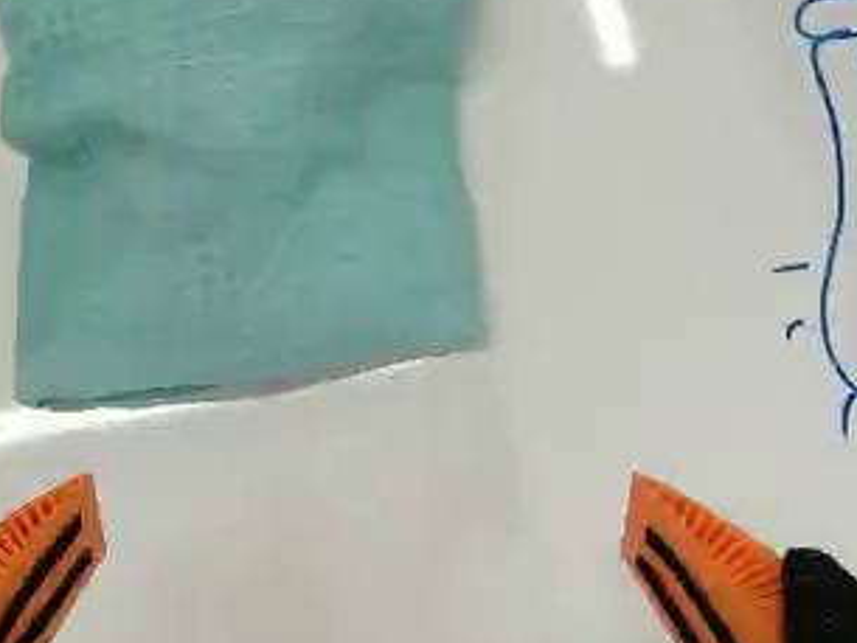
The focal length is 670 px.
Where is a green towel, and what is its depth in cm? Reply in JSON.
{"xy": [234, 1], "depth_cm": 25.2}
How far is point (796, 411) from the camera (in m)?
0.215
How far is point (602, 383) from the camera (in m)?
0.223
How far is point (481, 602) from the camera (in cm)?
20.9
